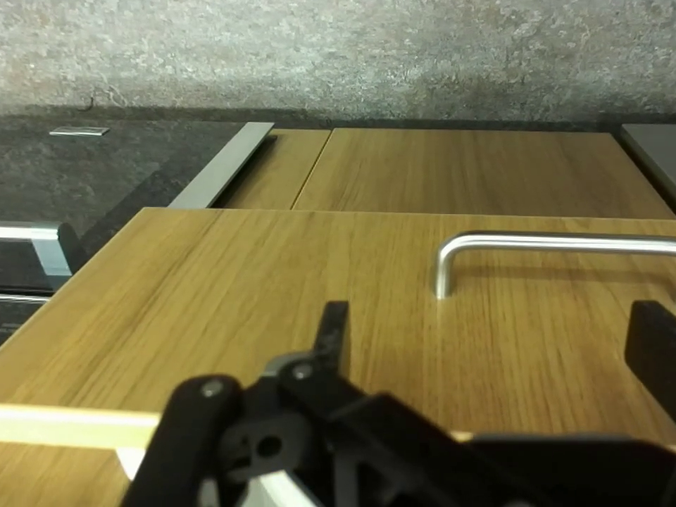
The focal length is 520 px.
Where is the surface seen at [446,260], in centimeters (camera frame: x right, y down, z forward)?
(4.7, 0.3, 21.7)

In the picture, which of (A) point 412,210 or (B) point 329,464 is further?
(A) point 412,210

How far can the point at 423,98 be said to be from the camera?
0.938 metres

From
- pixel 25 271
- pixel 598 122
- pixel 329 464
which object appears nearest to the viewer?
pixel 329 464

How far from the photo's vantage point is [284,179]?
28.94 inches

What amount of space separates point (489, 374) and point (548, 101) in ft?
2.596

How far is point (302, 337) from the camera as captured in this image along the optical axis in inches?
8.29

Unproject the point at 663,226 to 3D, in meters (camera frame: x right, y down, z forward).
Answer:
(0.173, -0.015, 0.261)

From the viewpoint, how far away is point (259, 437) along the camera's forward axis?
11.5 centimetres

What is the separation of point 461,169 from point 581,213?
19.3cm

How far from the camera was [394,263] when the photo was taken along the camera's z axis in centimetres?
25.0

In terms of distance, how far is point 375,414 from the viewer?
0.307 feet

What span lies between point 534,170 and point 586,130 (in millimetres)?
272

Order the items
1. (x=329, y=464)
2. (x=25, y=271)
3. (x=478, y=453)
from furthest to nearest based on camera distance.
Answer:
(x=25, y=271) → (x=329, y=464) → (x=478, y=453)

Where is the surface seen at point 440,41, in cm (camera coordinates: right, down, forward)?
(17.2, -35.5, 85.3)

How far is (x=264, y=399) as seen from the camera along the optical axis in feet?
0.380

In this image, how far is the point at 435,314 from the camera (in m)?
0.216

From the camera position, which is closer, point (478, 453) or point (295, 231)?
point (478, 453)

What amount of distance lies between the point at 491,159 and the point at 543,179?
104 mm

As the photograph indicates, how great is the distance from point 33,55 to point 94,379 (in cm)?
105.1

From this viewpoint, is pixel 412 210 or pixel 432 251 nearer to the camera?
pixel 432 251

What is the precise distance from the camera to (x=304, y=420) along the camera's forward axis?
109 mm

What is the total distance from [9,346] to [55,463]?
0.558 feet
